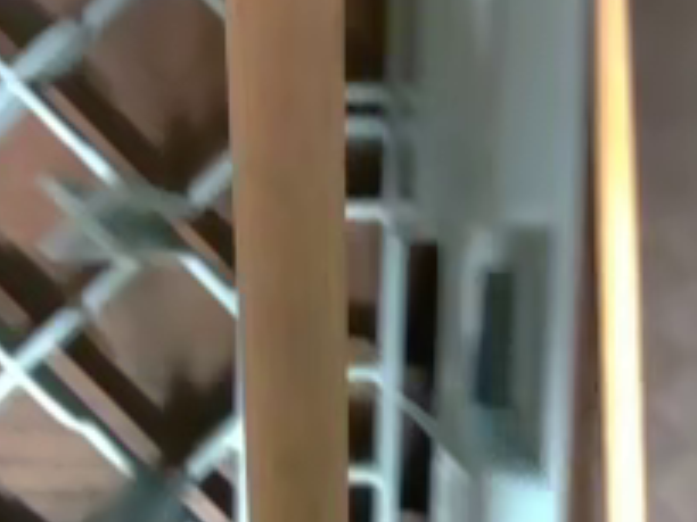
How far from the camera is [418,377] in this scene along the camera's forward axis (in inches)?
8.48

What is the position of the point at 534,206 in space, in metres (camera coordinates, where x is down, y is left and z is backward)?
(-0.006, -0.021, -0.132)

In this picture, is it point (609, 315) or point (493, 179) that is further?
point (609, 315)

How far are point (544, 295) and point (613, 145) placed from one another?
0.10 metres

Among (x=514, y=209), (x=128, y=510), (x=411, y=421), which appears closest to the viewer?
(x=514, y=209)

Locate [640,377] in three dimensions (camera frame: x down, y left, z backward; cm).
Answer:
(2.4, -6.0, -23.0)

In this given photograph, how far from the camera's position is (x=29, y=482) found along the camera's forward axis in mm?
223

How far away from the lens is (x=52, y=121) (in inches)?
8.21

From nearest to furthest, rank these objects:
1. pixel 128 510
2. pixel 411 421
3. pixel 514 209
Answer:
1. pixel 514 209
2. pixel 128 510
3. pixel 411 421

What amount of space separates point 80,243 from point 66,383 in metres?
0.03

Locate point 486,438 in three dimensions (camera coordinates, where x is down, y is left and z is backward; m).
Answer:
(0.023, -0.018, -0.143)

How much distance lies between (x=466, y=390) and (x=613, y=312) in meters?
0.08

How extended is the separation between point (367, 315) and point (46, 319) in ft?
0.21

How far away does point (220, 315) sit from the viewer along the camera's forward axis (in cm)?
22.3

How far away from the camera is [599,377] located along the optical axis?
0.746ft

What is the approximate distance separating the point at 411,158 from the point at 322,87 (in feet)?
0.42

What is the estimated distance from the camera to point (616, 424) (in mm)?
227

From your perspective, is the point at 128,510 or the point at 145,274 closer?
the point at 128,510

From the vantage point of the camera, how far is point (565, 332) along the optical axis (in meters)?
0.13

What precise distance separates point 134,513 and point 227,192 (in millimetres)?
68

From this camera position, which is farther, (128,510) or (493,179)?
(128,510)

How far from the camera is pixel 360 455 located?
0.710 feet

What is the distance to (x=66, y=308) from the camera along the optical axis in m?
0.21
